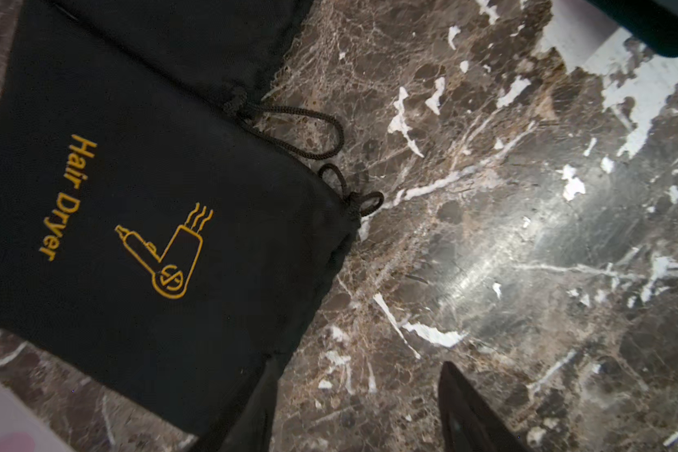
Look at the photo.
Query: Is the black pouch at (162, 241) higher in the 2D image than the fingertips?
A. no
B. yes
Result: B.
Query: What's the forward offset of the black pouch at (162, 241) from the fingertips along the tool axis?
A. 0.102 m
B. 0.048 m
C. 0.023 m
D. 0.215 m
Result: A.
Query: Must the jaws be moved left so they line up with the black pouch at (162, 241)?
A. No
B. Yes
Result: B.
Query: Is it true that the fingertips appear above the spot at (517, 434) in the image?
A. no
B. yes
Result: B.
